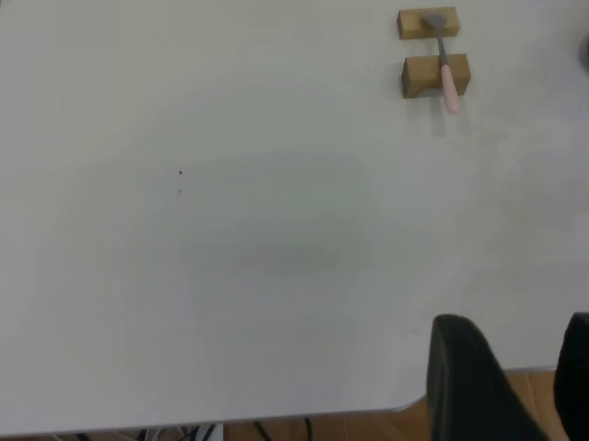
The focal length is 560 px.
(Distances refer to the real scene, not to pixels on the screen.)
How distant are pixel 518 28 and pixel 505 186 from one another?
0.679 ft

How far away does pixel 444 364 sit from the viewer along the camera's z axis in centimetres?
11.1

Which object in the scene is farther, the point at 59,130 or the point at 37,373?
the point at 59,130

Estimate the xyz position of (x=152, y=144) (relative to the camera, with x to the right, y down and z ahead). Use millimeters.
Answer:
(-150, -84, 574)

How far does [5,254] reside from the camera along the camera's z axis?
52.4cm

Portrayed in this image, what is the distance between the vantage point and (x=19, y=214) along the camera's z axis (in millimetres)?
542

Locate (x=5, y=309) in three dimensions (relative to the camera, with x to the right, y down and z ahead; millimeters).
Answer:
(-260, 72, 501)

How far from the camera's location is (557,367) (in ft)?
0.358

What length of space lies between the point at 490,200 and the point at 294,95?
227 mm

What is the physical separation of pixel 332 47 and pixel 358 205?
0.200m

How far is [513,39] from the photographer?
62.3 cm

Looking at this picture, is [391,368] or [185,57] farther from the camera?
[185,57]

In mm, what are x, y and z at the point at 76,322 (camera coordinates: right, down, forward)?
(-194, 83, 493)

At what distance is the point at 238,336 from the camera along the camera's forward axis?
484 mm

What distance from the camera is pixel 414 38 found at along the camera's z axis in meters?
0.627

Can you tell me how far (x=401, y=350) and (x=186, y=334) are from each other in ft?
0.602

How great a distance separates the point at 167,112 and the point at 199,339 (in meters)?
0.248

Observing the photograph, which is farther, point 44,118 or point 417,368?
point 44,118

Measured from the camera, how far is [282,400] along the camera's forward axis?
1.508 ft

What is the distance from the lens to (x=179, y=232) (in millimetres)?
529

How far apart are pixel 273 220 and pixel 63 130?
0.799ft
